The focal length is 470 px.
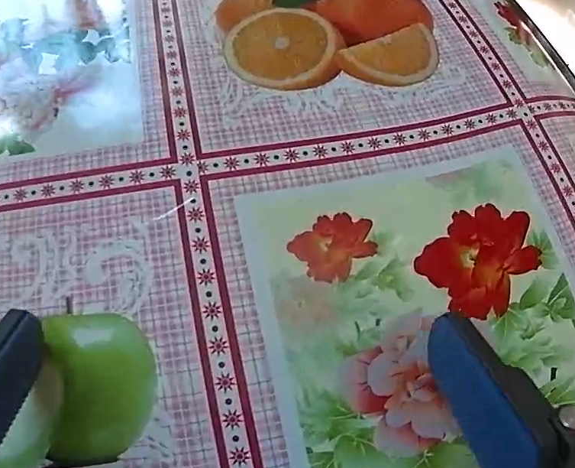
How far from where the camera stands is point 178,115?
144 millimetres

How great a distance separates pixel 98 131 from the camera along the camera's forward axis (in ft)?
0.45

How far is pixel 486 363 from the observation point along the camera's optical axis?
0.09 m

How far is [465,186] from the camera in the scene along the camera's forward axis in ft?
0.47

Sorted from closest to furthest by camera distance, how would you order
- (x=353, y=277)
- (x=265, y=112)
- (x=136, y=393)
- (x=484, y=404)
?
(x=484, y=404) < (x=136, y=393) < (x=353, y=277) < (x=265, y=112)

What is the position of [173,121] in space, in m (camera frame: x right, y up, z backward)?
(-0.036, 0.036, -0.143)

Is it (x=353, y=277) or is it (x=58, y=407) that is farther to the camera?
(x=353, y=277)

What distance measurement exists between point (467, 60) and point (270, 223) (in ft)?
0.34

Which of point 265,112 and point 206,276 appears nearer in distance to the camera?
point 206,276

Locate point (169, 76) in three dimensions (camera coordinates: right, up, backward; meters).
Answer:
(-0.040, 0.054, -0.151)

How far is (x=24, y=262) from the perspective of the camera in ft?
0.38

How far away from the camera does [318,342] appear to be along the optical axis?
0.12m

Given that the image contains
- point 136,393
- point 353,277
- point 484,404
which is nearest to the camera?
point 484,404

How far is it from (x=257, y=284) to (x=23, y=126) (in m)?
0.09

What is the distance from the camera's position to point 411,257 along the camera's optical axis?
0.13 m

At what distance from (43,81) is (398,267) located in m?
0.13

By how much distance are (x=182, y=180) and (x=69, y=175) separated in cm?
3.5

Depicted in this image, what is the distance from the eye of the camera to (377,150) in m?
0.15

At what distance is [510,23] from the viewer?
0.588ft

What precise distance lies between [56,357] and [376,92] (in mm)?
131

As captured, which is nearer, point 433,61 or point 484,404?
point 484,404

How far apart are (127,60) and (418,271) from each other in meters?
0.12

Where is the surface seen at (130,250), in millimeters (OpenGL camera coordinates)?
(-42, -5, -122)
